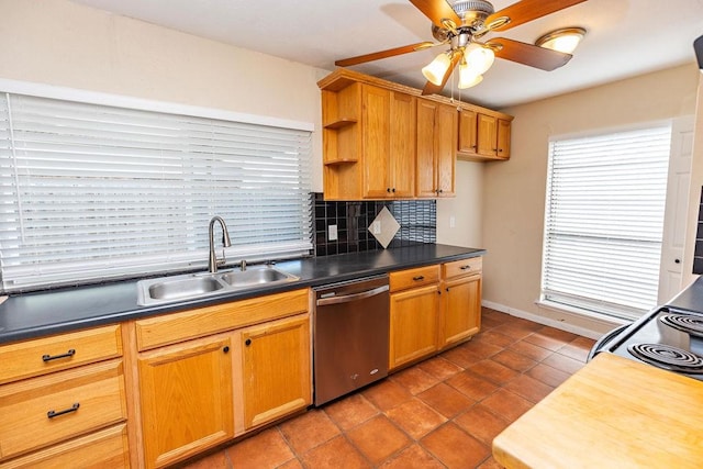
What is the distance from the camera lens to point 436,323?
2.64 m

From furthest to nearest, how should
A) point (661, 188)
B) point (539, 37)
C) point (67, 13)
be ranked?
1. point (661, 188)
2. point (539, 37)
3. point (67, 13)

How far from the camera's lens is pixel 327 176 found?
2652 millimetres

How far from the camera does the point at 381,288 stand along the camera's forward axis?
2.23 m

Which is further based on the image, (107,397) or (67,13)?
(67,13)

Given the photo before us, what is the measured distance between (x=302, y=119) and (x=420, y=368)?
2.19m

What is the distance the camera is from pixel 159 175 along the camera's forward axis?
78.0 inches

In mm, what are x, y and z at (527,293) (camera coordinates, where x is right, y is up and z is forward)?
(1973, -664, 3588)

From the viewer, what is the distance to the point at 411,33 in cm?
202

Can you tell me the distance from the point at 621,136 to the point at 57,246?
4244 millimetres

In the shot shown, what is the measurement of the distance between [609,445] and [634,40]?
2.58 metres

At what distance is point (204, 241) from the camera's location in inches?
85.5

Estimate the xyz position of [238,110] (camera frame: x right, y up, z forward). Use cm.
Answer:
(-78, 86, 221)

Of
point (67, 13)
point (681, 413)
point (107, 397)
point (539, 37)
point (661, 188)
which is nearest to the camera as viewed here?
point (681, 413)

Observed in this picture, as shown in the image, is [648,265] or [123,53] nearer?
[123,53]

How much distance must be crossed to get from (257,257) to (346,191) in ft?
2.81

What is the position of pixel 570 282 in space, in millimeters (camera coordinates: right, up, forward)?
(2242, -494, 3279)

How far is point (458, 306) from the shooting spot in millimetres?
2805

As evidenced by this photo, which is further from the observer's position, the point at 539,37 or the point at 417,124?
the point at 417,124

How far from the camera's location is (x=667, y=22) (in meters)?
1.86

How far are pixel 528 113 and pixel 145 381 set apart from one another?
399 cm

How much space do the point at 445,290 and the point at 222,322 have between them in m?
1.77

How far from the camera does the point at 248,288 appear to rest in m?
1.73
